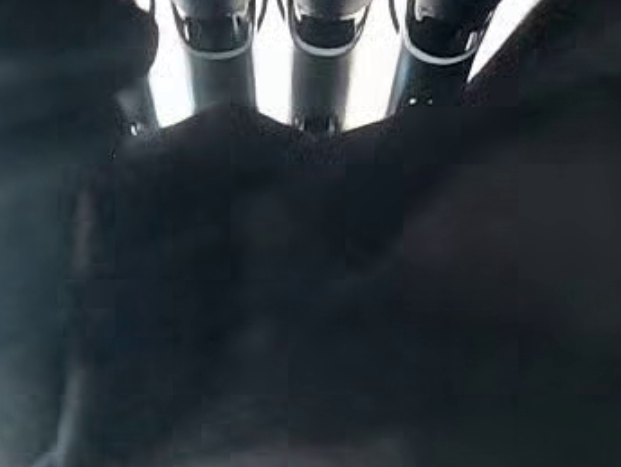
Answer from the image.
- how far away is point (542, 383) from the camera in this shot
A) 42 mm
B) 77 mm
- B) 77 mm
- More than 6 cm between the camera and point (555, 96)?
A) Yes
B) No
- A) Yes
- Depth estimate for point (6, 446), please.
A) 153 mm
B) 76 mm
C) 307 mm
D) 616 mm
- B) 76 mm
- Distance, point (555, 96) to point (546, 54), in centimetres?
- 0.8 cm.
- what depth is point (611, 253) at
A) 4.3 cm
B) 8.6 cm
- B) 8.6 cm
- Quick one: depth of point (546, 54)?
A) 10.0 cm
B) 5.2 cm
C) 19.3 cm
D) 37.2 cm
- A) 10.0 cm
